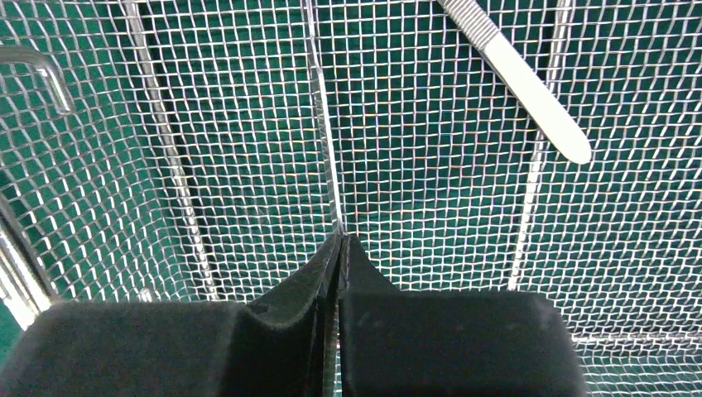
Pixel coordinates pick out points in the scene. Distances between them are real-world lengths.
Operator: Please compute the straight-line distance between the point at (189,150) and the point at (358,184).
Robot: 2.9 in
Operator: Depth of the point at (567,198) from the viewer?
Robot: 6.3 in
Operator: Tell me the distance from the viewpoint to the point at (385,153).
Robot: 6.0 in
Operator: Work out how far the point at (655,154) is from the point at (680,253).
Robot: 2.4 in
